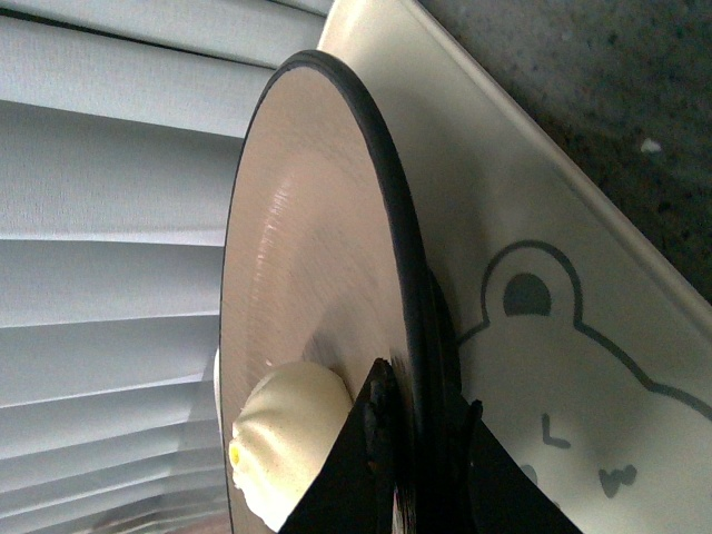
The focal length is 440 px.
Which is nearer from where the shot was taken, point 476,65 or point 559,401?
point 559,401

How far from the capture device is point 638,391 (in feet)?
0.318

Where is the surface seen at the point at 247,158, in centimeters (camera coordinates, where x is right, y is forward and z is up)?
(-5.1, 20.8, 5.4)

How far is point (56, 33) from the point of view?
23.1 centimetres

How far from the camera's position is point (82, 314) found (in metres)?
0.403

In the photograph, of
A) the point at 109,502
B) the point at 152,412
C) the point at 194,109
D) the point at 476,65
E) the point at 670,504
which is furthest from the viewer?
the point at 109,502

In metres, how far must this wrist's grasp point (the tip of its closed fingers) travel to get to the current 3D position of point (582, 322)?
0.050

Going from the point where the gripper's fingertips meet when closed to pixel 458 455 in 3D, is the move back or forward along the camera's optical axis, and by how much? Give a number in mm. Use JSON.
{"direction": "back", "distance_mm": 32}

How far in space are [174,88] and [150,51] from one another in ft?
0.073

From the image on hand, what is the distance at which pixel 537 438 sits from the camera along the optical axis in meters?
0.121

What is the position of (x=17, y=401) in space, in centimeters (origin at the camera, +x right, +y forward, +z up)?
(-37.0, 47.9, -14.0)

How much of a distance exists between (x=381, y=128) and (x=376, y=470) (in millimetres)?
60

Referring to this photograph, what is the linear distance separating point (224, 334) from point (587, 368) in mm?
213

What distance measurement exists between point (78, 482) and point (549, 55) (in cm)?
93.4

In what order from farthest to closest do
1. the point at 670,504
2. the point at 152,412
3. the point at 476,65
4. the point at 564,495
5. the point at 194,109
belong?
the point at 152,412
the point at 194,109
the point at 476,65
the point at 564,495
the point at 670,504

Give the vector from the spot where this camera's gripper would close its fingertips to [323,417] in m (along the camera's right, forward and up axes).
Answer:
(-0.018, 0.035, -0.022)

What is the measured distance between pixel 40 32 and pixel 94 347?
1.205 feet

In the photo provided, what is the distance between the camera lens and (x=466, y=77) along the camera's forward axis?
14.5cm

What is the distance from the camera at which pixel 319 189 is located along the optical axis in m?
0.162

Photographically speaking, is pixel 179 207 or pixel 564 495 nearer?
pixel 564 495

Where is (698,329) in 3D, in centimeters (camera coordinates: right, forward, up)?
(6.9, 8.8, -1.2)

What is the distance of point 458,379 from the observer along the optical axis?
146 millimetres

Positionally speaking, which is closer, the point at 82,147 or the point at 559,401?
the point at 559,401

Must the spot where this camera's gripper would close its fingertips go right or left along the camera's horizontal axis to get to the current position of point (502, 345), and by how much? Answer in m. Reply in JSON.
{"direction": "right", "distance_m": 0.036}

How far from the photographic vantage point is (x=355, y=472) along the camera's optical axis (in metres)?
0.065

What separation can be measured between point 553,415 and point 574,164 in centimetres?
6.6

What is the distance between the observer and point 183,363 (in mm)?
559
